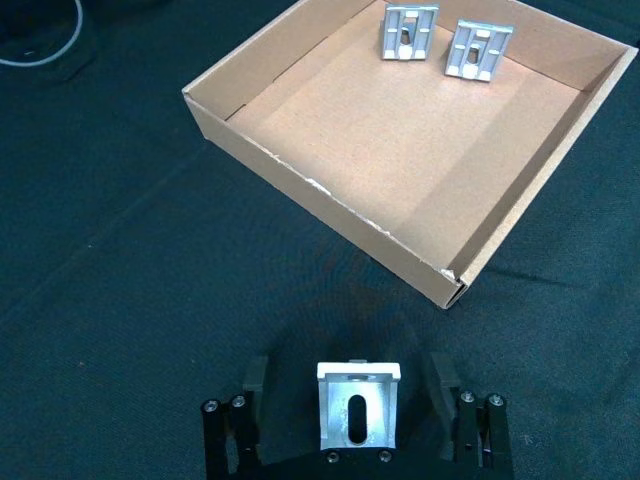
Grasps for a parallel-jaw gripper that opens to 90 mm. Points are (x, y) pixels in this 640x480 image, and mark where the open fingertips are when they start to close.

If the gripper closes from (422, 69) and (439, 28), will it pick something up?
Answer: No

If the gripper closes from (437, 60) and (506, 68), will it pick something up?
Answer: Yes

